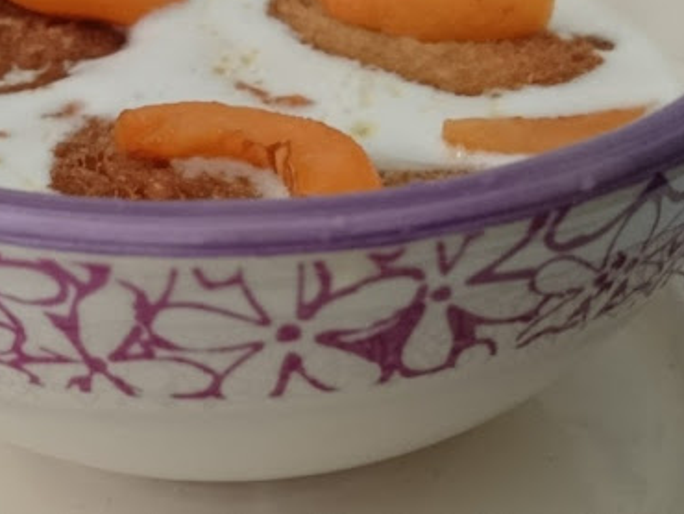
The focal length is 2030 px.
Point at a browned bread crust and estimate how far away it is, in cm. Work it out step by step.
Position in the image: (435, 54)
Endpoints: (272, 13), (598, 65)
Apparent size = sqrt((598 - 272)^2 + (65 - 13)^2) = 330 px
True size: about 4.6 cm
Distance from the camera = focal length * true size / apparent size = 2030 * 4.6 / 330 = 28.3 cm
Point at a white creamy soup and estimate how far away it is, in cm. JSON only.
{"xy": [200, 61], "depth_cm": 28.7}
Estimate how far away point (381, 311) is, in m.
0.215
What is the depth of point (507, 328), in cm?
22.4
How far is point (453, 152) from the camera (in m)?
0.259
